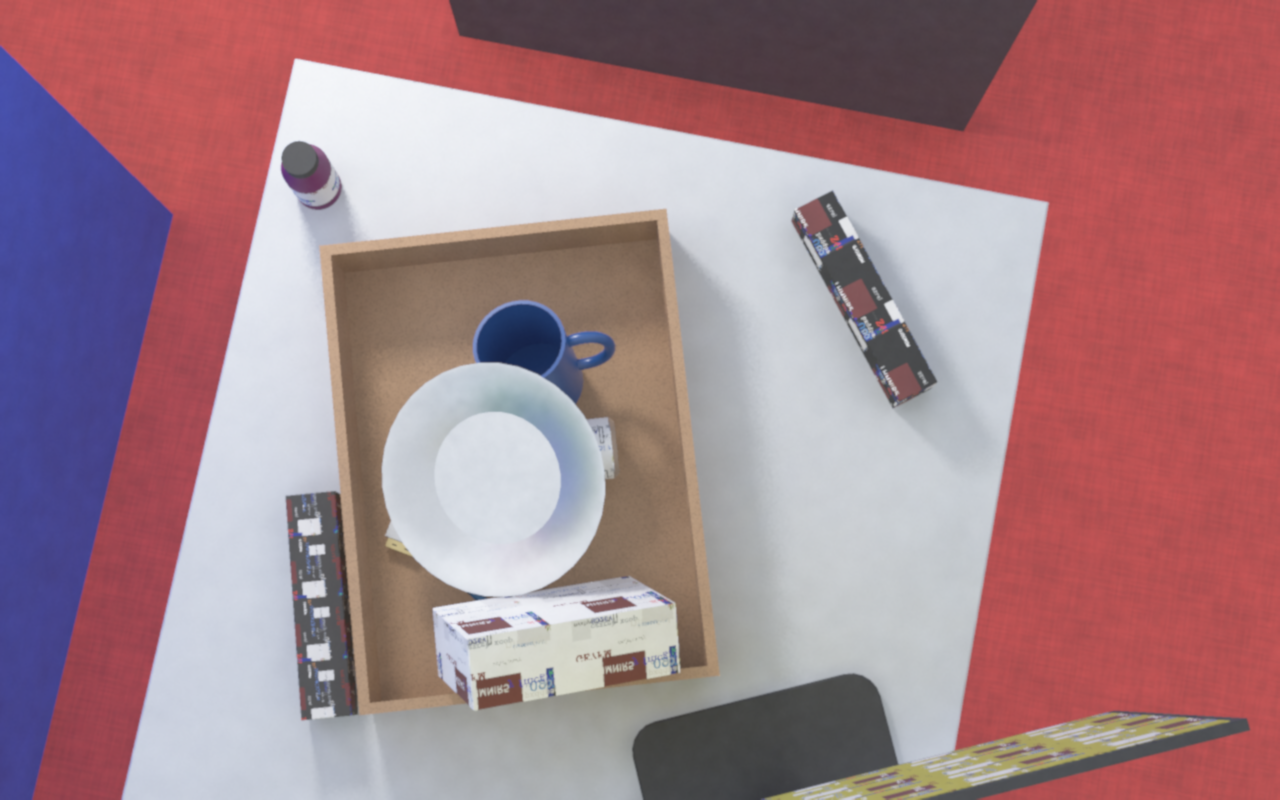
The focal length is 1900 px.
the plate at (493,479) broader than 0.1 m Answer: yes
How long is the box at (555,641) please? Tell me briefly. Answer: About 0.20 m, I think.
